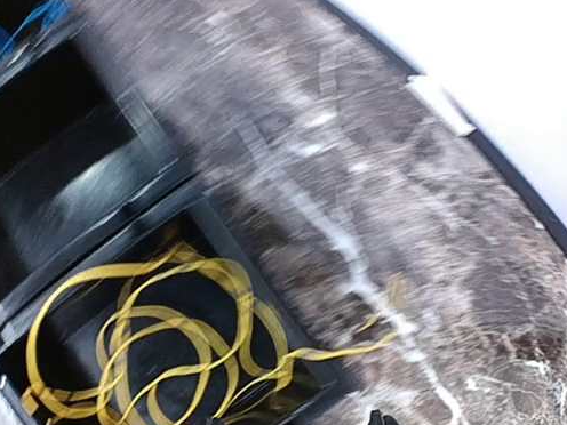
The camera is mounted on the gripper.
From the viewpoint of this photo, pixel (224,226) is 0.169 m away.
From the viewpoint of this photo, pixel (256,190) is 0.257 m away.
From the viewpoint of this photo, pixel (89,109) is 0.245 m away.
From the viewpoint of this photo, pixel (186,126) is 0.260 m away.
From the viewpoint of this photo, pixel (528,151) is 0.282 m away.
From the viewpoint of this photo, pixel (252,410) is 0.204 m away.
